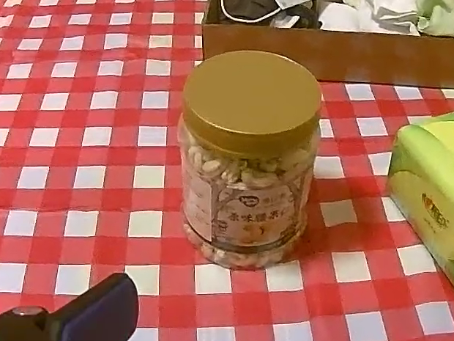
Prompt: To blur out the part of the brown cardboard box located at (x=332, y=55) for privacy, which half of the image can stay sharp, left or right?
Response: Left

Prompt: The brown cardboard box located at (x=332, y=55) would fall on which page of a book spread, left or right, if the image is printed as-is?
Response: Right

